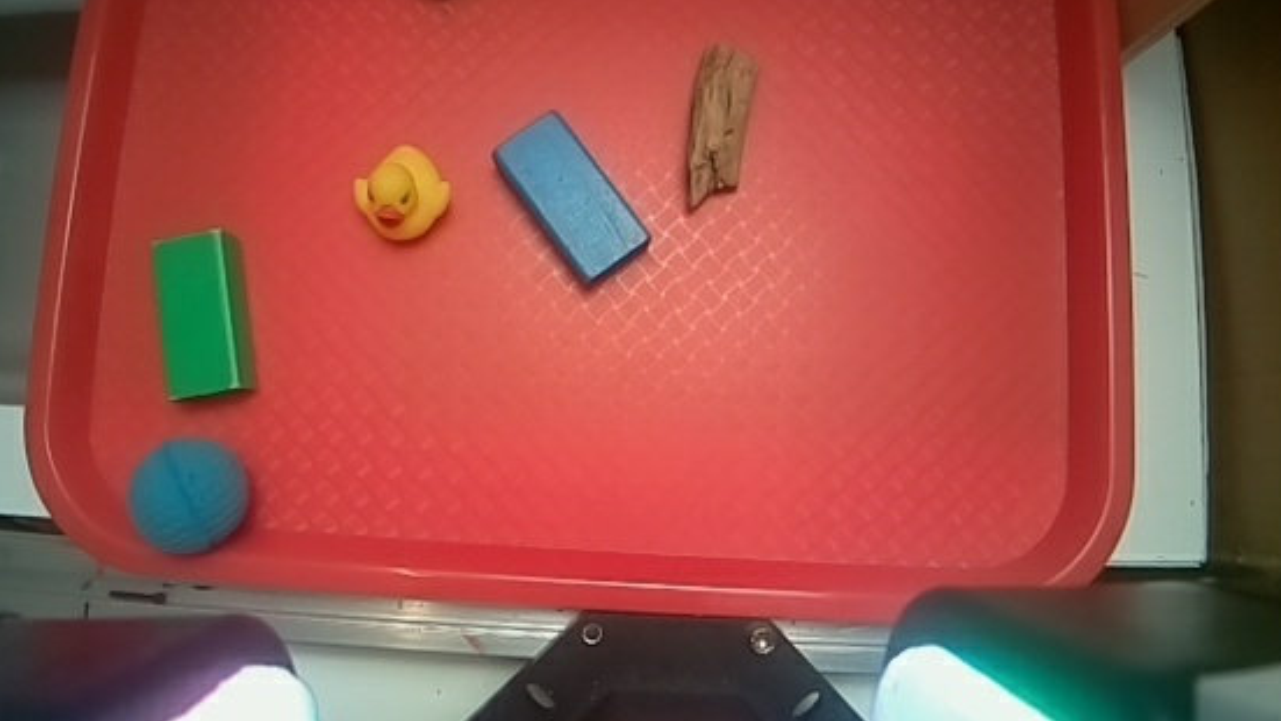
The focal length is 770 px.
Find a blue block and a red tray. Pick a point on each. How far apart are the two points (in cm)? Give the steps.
Blue block: pixel (570, 194), depth: about 28.1 cm
Red tray: pixel (868, 487), depth: about 28.5 cm
Offset in the image plane: about 15.5 cm
Depth offset = 28.5 - 28.1 = 0.4 cm
Total distance = sqrt(offset in the image plane^2 + depth offset^2) = sqrt(15.5^2 + 0.4^2) = 15.5 cm
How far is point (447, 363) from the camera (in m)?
0.290
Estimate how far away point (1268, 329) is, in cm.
26.1
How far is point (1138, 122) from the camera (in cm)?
30.0
